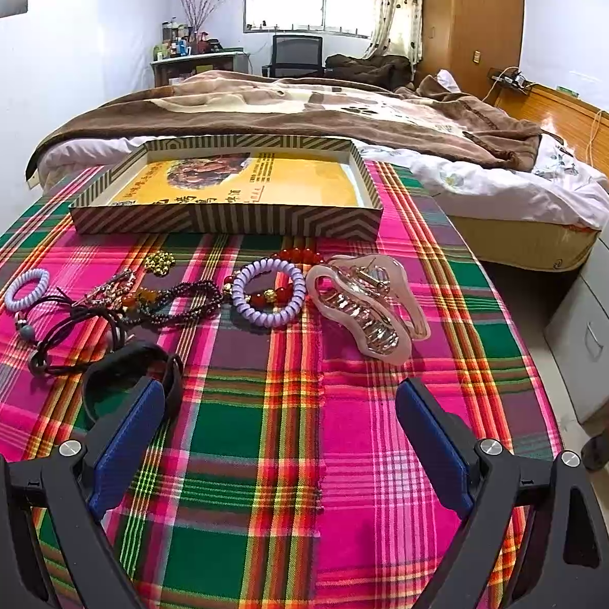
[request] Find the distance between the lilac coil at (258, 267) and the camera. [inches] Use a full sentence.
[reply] The lilac coil at (258, 267) has a depth from the camera of 9.1 in.
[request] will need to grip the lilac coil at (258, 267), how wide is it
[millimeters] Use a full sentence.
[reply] The lilac coil at (258, 267) measures 51 mm across.
